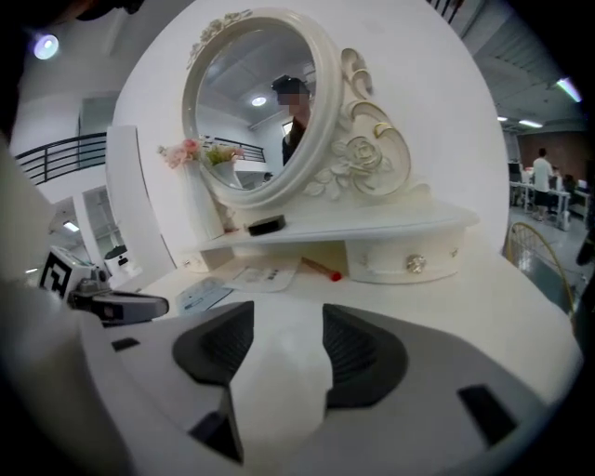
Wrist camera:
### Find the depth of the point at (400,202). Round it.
About 22 cm from the camera.

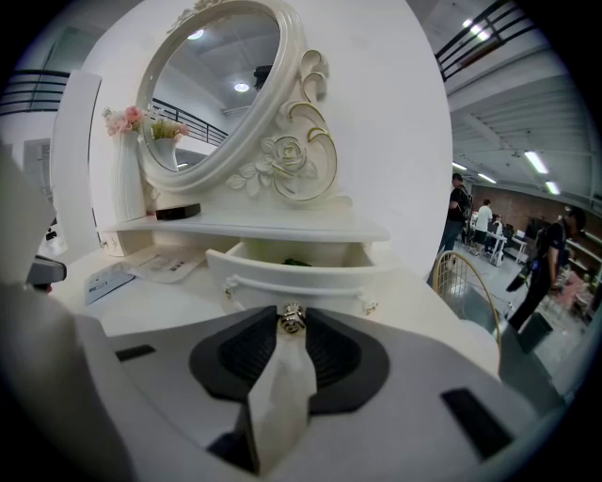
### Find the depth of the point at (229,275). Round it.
About 12 cm from the camera.

